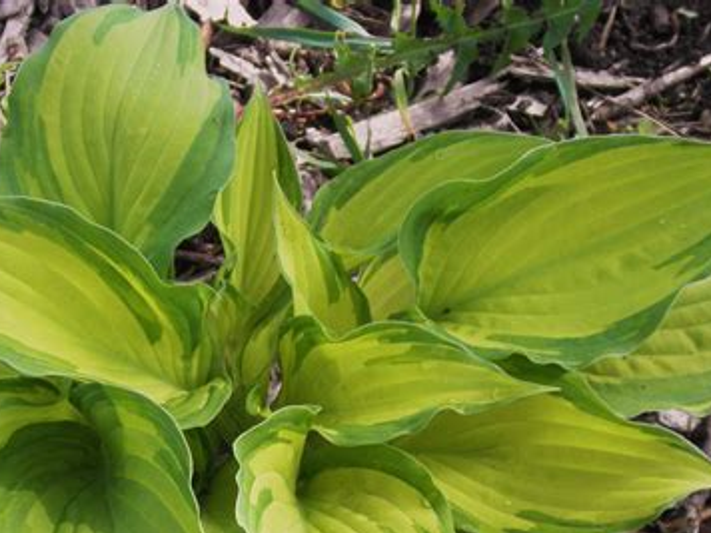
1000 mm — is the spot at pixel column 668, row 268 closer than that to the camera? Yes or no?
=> yes
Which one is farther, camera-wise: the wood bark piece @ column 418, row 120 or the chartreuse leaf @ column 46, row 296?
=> the wood bark piece
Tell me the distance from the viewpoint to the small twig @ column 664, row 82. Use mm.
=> 805 mm
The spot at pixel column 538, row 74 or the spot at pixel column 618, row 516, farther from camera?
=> the spot at pixel column 538, row 74
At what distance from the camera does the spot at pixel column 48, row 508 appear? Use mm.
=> 610 mm
